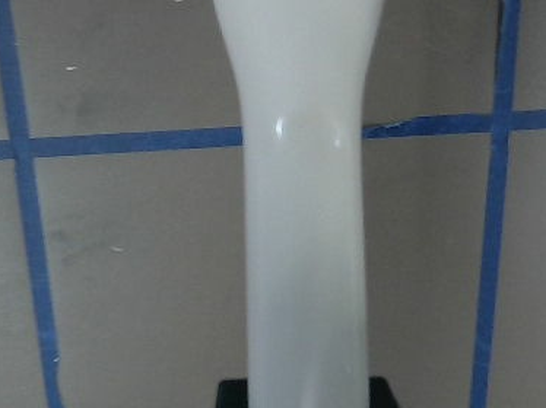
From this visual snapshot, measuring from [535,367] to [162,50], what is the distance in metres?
0.271

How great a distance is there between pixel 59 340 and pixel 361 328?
272mm

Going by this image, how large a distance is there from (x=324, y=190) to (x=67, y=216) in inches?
9.38

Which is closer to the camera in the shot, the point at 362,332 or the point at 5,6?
the point at 362,332

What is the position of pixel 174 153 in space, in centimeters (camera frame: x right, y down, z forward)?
(-4.9, -2.5, 33.2)

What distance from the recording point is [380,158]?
0.342 meters

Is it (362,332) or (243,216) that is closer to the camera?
(362,332)

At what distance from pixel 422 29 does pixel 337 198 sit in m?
0.216

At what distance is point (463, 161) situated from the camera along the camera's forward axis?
0.346m

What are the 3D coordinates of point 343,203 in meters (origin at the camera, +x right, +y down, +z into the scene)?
(0.013, 0.000, 0.130)

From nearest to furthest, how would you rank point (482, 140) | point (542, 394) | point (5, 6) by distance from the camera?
point (5, 6)
point (482, 140)
point (542, 394)

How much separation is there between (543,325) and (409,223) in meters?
0.101

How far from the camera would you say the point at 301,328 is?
0.128 metres

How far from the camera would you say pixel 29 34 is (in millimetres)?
307

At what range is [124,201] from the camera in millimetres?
339

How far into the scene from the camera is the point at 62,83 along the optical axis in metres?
0.316

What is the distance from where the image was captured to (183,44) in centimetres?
31.5

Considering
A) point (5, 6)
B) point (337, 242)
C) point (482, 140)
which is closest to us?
point (337, 242)

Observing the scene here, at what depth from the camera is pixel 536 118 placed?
34.1 centimetres

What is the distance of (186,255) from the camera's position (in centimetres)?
35.1

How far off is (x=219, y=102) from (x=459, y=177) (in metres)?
0.128

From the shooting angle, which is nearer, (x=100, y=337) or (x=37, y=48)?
(x=37, y=48)

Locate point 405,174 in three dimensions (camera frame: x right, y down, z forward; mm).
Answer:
(67, -15, 346)
